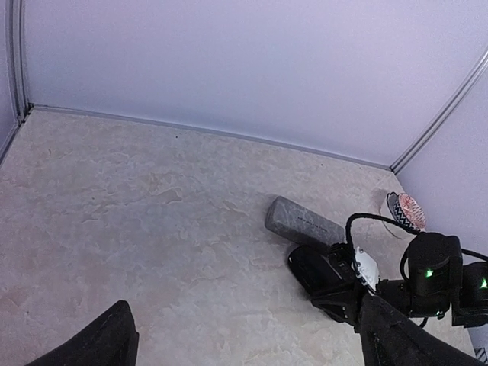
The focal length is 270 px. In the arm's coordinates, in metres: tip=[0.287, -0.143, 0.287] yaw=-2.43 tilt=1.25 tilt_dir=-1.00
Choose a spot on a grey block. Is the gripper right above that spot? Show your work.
Grey block: at (297, 224)
Where the gripper would land: (164, 364)
Offset right in the picture ≈ 0.205 m
Offset up in the picture ≈ 0.251 m
Picture right, in the arm's axes = (cos(yaw), sin(yaw)) = (cos(-2.43), sin(-2.43)) = (-0.757, -0.653)
Picture up, in the arm's axes = (-sin(yaw), cos(yaw)) = (0.653, -0.757)
Move = offset right × picture right + offset up × picture up = 0.205 × (-0.757, -0.653) + 0.251 × (0.653, -0.757) = (0.009, -0.324) m
New position = tip + move = (0.287, -0.143) + (0.009, -0.324) = (0.296, -0.467) m
Distance to move = √(0.009² + (-0.324)²) = 0.324 m
Lined up (within 0.02 m)? 0.324 ≥ 0.02, so no
